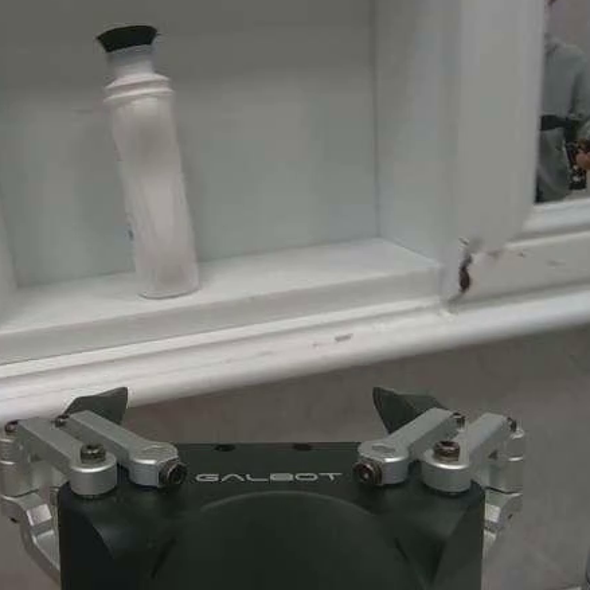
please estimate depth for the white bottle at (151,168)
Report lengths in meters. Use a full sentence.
The z-distance from the camera to the white bottle at (151,168) is 0.282 meters.
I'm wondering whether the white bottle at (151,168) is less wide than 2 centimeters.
No.
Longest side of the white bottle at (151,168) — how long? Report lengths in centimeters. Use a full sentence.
The physical length of the white bottle at (151,168) comes to roughly 14.5 centimeters.
